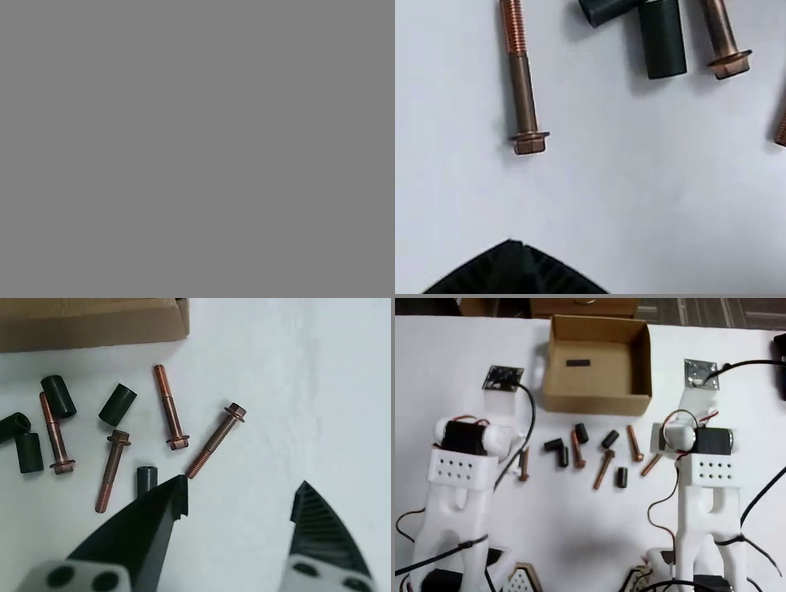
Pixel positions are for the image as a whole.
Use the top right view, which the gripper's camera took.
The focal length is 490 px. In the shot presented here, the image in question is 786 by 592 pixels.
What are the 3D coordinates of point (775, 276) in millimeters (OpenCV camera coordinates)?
(95, 67, 257)

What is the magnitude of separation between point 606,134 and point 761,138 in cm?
7.6

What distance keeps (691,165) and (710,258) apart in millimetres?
49

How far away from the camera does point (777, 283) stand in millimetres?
257

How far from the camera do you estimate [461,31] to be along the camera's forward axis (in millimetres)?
230

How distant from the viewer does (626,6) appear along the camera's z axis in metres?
0.227

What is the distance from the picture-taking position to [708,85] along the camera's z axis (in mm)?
244

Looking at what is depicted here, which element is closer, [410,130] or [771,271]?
[410,130]

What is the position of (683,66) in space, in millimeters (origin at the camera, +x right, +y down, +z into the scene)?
(43, -37, 234)

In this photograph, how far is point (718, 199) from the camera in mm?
250

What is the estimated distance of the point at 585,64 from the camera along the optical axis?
0.778 feet

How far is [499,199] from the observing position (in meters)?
0.240

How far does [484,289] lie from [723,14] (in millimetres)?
176

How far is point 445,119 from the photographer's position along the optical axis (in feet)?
0.765

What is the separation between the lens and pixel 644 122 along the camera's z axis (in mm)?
243

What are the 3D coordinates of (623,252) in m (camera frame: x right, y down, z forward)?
(0.017, 0.054, 0.248)

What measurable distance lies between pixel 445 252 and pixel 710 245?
13.6 cm

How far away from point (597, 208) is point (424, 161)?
0.090 m

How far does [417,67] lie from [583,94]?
0.081 m
